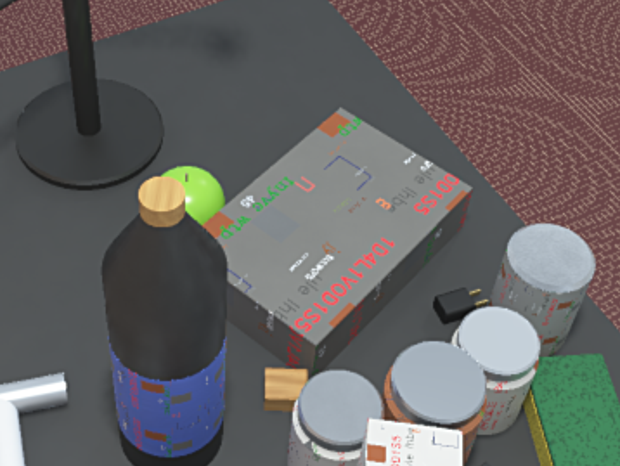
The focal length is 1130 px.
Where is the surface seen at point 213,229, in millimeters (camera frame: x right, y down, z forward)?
(-88, -3, 1024)

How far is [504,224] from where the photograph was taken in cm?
113.3

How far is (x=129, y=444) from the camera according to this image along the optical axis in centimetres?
91.4

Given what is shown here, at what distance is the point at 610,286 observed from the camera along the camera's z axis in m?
2.150

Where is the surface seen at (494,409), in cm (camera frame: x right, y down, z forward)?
(15.1, 14.4, 94.3)

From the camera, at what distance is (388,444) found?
0.752 meters

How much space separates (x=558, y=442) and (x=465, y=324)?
124 mm

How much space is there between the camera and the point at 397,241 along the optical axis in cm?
103.1

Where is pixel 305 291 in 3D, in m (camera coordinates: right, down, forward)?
(-0.004, 0.051, 0.988)

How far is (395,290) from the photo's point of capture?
105.6 centimetres

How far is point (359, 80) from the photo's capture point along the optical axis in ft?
4.098

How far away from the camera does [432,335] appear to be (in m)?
1.043

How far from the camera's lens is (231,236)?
1020 mm

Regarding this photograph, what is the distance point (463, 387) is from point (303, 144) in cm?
32.6

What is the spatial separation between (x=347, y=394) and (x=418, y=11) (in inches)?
73.24

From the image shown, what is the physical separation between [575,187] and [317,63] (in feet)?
3.832
